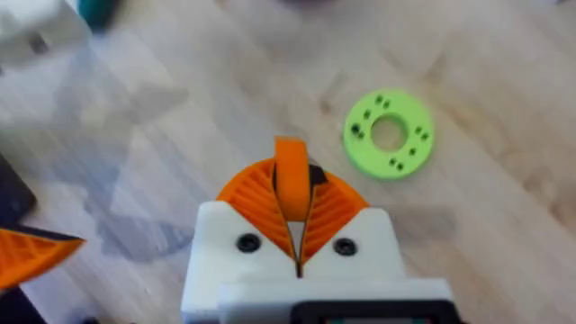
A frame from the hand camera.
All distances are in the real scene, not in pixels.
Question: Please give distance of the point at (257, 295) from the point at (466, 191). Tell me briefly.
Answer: It's about 11.8 inches.

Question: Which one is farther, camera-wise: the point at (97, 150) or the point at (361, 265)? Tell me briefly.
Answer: The point at (97, 150).

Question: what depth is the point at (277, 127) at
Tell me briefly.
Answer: Its depth is about 13.8 inches.

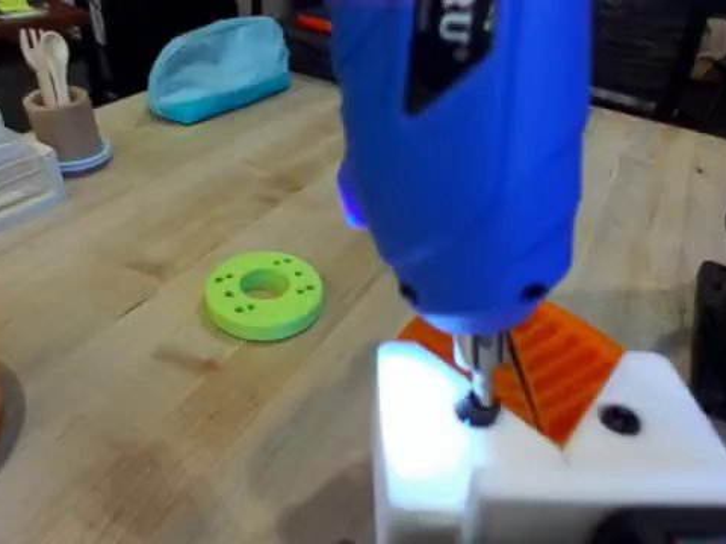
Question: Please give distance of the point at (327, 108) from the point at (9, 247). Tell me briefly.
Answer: It's about 17.5 inches.

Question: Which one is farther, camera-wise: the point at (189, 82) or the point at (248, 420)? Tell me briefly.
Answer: The point at (189, 82).

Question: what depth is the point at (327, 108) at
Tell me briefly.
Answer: Its depth is about 29.9 inches.

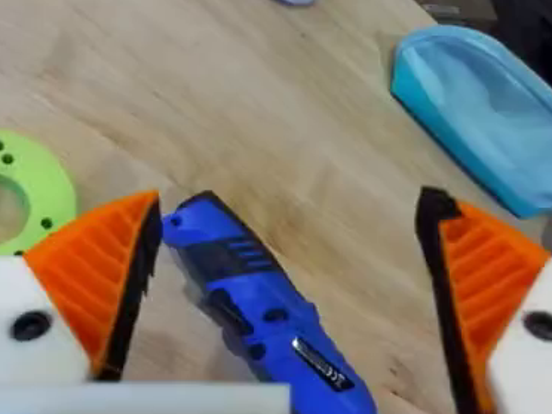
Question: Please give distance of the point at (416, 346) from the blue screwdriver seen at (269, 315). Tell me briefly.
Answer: It's about 6.4 inches.

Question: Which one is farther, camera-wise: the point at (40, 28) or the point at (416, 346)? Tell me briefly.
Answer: The point at (416, 346).

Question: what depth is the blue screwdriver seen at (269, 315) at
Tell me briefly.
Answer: Its depth is about 13.2 inches.

